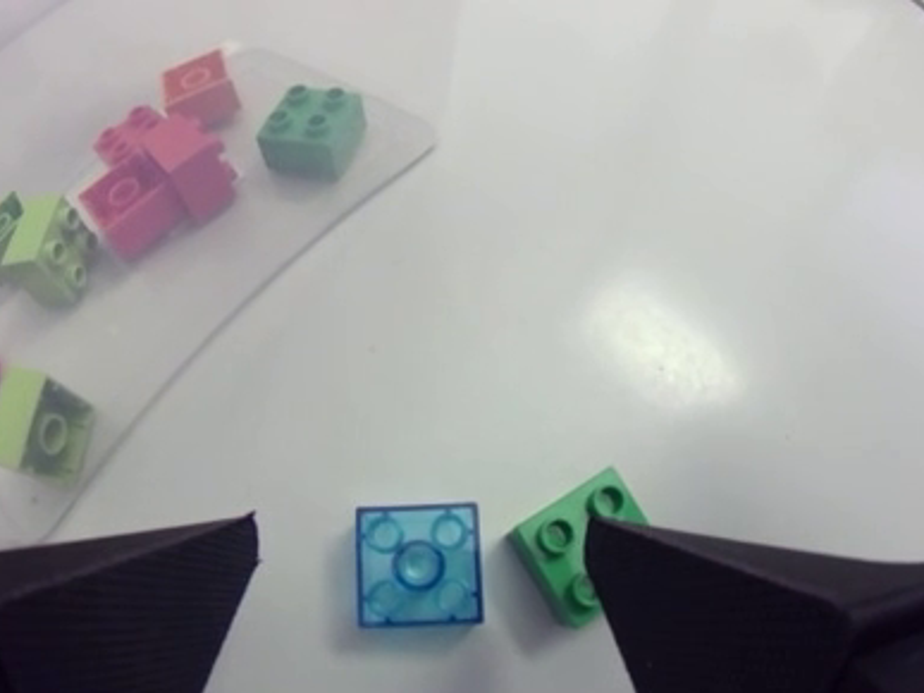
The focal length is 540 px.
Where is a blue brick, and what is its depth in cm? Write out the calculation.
Position in the image: (419, 538)
Opposite edges: (359, 567), (478, 562)
Span in pixels = √((478 − 359)² + (567 − 562)²) = 119 px
True span ≈ 3.0 cm
Depth = focal length × true span ÷ span in pixels = 540 × 3.0 ÷ 119 = 13.6 cm
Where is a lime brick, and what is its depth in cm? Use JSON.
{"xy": [37, 433], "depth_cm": 13.0}
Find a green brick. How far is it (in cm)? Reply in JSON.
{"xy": [550, 534], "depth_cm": 13.0}
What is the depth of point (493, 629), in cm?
14.0
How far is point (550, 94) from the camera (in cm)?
21.4
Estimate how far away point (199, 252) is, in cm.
14.7
